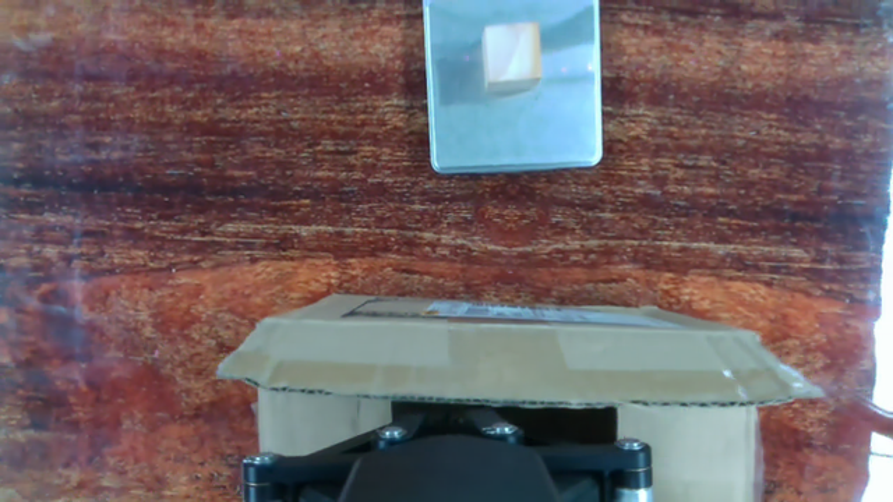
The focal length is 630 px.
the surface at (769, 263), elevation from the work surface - 0.00 m
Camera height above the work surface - 0.41 m
